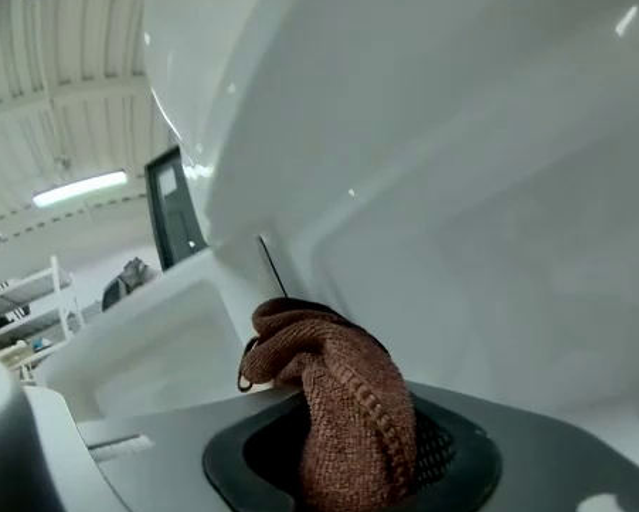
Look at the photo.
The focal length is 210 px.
Judge whether the surface at (193, 271) lies more than 2 in away from the camera. Yes or no?

yes

Between the surface at (155, 213) and the surface at (203, 338), what's closest to the camera? Answer in a sentence.

In the depth comparison of the surface at (155, 213) and the surface at (203, 338), the closer one is the surface at (203, 338).

the depth at the surface at (216, 314)? No need to be exact. Answer in a sentence.

From the lens, the surface at (216, 314) is about 5 in away.

Depth of the surface at (200, 277) from the viewer? No need to be exact. Answer in a sentence.

Along the camera's viewing axis, the surface at (200, 277) is 5 in out.

